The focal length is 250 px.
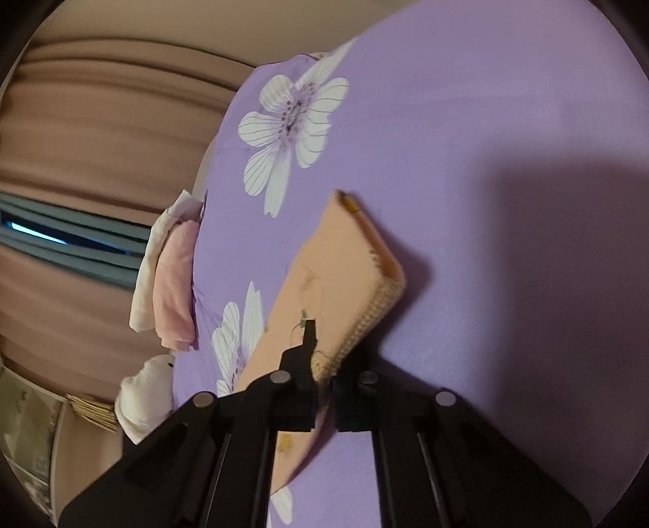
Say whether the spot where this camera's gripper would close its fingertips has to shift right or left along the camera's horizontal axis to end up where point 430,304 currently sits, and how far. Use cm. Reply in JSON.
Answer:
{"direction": "right", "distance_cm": 4.1}

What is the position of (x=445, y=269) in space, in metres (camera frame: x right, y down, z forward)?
(0.047, 0.002, 0.090)

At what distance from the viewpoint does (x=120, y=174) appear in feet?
2.694

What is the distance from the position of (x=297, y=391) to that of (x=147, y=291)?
45.6 centimetres

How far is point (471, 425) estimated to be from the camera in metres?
0.054

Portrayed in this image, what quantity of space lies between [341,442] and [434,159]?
0.150 metres

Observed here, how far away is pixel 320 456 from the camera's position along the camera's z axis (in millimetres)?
119

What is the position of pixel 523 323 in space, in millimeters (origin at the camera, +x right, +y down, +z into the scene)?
(65, 19, 61)

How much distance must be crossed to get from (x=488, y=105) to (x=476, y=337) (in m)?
0.100

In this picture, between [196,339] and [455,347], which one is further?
[196,339]

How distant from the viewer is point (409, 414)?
0.203ft

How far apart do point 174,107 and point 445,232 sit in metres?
1.286

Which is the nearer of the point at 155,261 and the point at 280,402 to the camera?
the point at 280,402

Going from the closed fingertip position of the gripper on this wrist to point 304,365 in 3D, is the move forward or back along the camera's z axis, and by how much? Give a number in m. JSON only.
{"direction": "back", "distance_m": 0.041}

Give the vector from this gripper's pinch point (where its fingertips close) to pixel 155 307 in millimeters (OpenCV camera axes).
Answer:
(-324, 44, 259)

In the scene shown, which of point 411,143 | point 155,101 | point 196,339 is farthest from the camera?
point 155,101

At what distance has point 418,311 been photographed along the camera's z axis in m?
0.095

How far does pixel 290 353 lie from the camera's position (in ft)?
0.309

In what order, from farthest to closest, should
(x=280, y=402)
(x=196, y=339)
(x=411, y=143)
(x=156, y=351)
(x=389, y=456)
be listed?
(x=156, y=351)
(x=196, y=339)
(x=411, y=143)
(x=280, y=402)
(x=389, y=456)

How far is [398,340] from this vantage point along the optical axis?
0.098 meters

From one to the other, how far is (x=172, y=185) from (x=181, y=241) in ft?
2.721

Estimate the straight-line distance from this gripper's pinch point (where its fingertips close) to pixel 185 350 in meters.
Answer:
0.364

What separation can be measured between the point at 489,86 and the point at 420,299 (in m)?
0.108

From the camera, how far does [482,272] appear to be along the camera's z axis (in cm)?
7.7

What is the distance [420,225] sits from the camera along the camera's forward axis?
0.335 feet

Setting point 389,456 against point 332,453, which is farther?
point 332,453

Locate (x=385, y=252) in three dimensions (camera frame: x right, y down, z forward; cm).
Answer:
(2.4, -0.5, 9.7)
